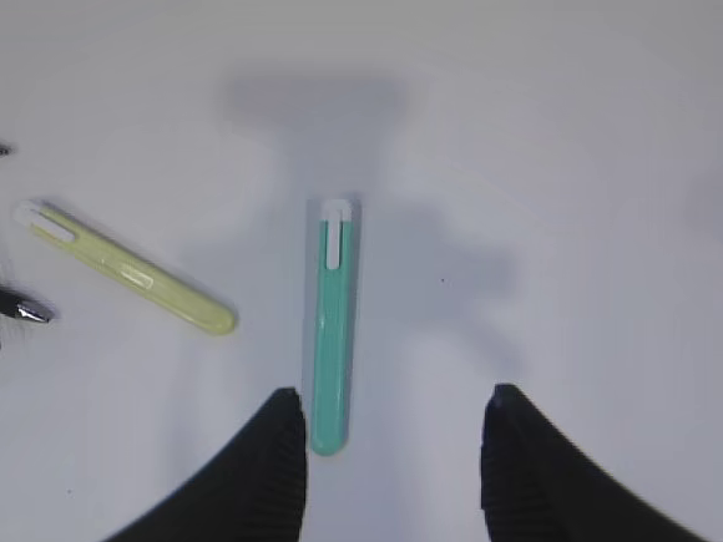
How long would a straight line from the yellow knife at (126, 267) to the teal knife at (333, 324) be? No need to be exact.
Around 111 mm, point to point.
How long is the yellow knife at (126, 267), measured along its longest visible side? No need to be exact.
Roughly 128 mm.
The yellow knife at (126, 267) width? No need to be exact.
17 mm, roughly.
